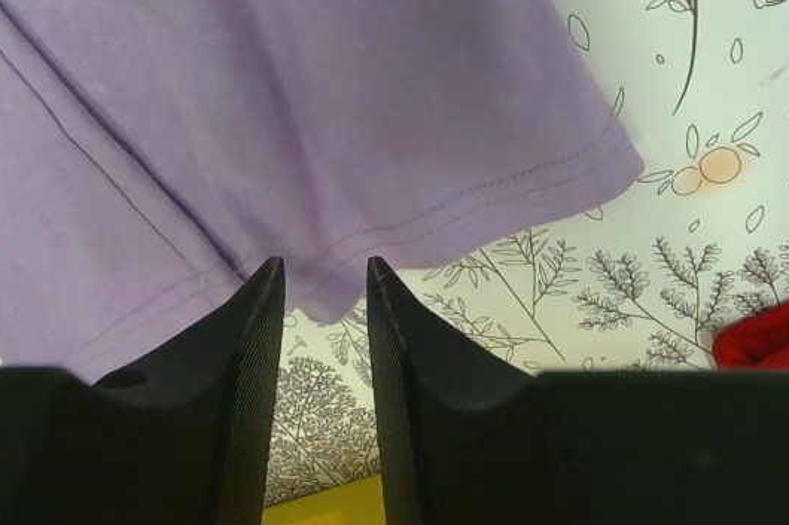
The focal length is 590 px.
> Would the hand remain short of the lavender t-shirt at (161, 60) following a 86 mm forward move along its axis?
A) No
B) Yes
A)
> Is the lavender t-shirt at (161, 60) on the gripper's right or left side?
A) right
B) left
B)
